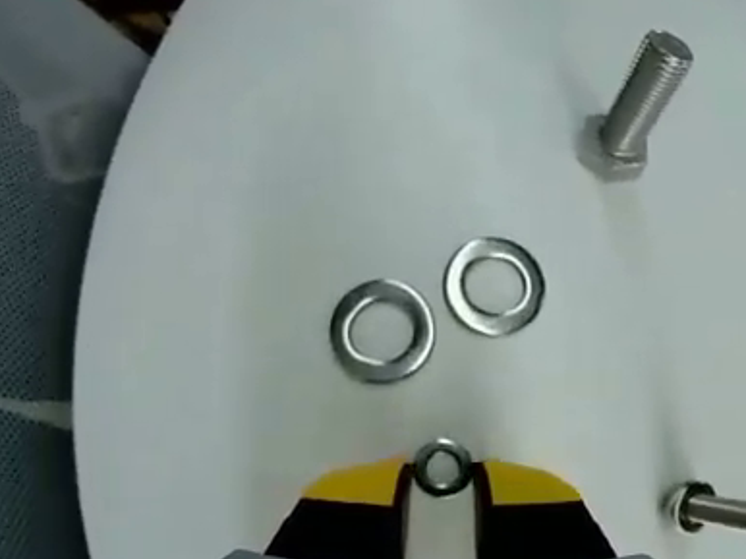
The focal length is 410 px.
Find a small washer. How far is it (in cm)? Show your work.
Location: (364, 368)
Edge pixels: (382, 279), (382, 382)
Size in pixels = 382 − 279 = 103 px
Actual size ≈ 3.6 cm
Depth = focal length × actual size / size in pixels = 410 × 3.6 / 103 = 14.3 cm
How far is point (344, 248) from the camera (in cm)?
15.1
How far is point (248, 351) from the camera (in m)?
0.14
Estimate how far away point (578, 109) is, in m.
0.18
